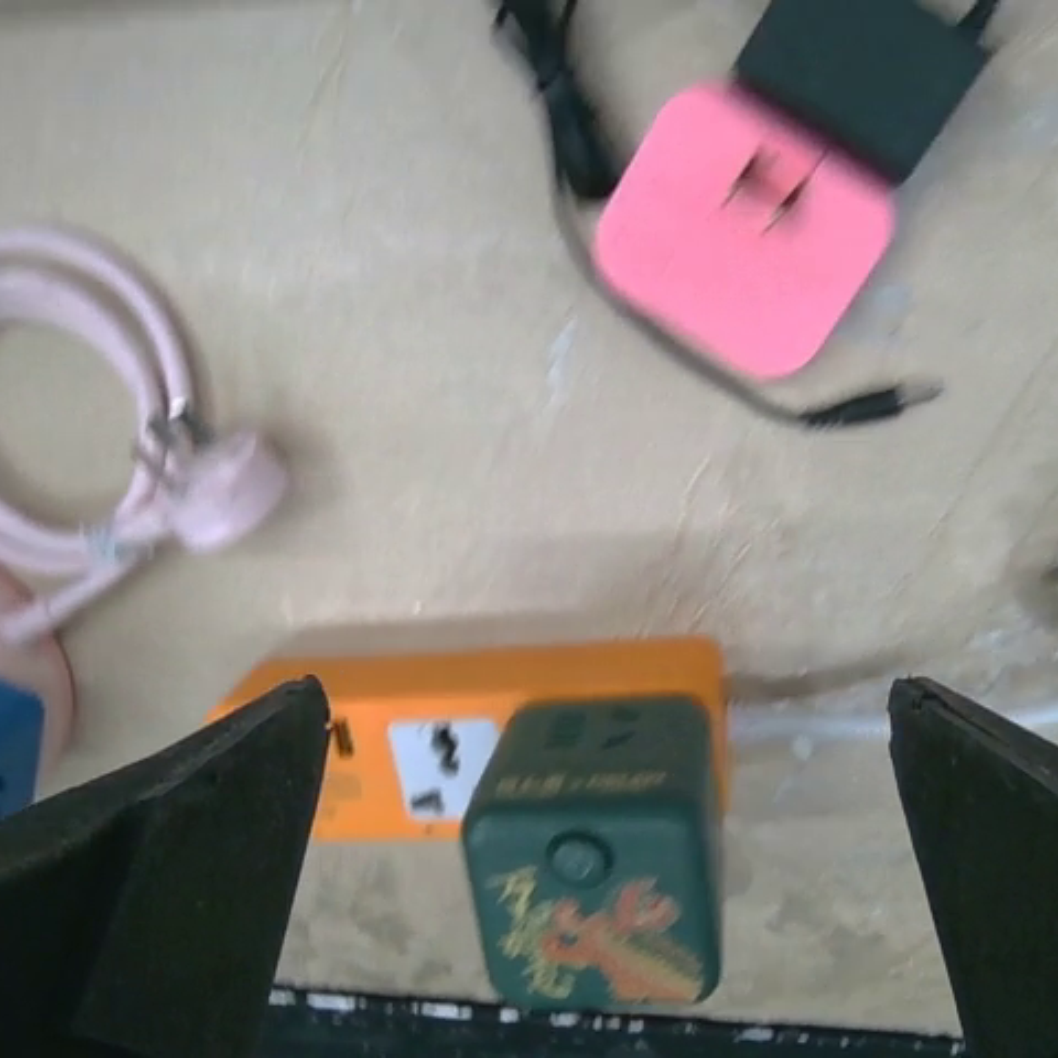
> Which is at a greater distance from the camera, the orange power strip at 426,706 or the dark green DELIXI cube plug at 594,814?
The orange power strip.
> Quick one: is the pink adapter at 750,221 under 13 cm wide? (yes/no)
Yes.
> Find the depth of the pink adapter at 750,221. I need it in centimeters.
Approximately 23.5 cm.
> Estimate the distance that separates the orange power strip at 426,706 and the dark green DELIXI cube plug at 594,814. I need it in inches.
Approximately 3.3 in.
